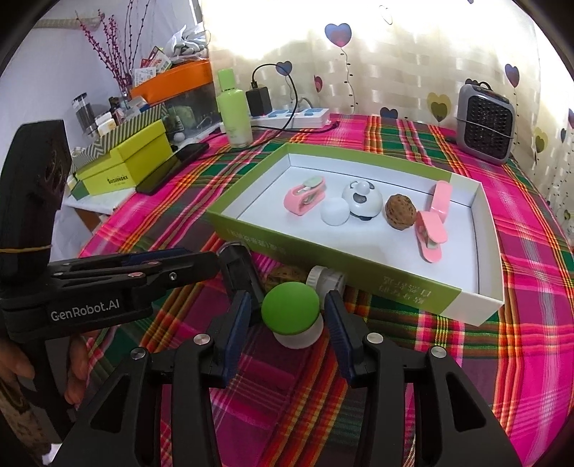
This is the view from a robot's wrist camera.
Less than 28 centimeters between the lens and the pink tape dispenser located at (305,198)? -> yes
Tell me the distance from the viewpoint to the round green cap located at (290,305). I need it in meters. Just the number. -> 0.120
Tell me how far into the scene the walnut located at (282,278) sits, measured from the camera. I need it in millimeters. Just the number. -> 142
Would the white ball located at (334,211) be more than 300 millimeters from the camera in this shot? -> no
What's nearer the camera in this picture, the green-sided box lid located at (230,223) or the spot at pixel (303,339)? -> spot at pixel (303,339)
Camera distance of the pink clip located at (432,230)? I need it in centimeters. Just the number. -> 14.3
